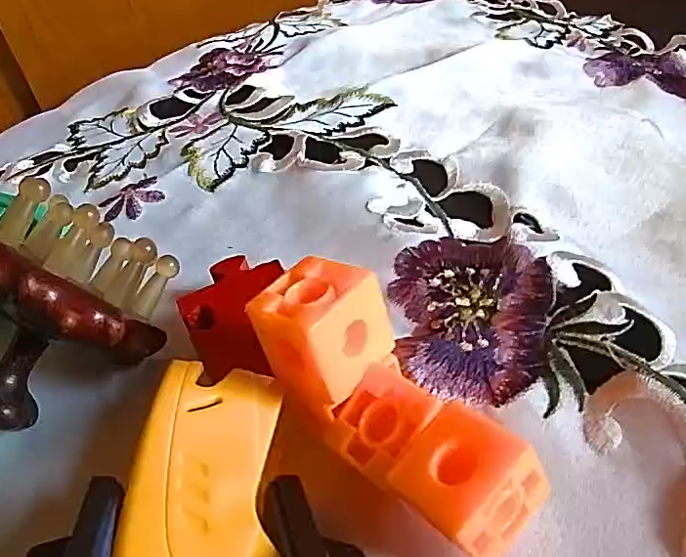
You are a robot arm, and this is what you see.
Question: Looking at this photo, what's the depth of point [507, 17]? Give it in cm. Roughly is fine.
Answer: Roughly 33cm from the viewpoint.

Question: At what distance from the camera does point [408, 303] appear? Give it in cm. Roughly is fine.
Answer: I'd say 17cm.

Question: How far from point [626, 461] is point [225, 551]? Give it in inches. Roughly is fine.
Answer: approx 3in

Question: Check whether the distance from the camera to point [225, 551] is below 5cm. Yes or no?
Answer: No

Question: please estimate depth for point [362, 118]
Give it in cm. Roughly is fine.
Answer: Its depth is about 25cm.

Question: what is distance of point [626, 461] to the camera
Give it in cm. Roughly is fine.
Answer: Depth: 12cm.

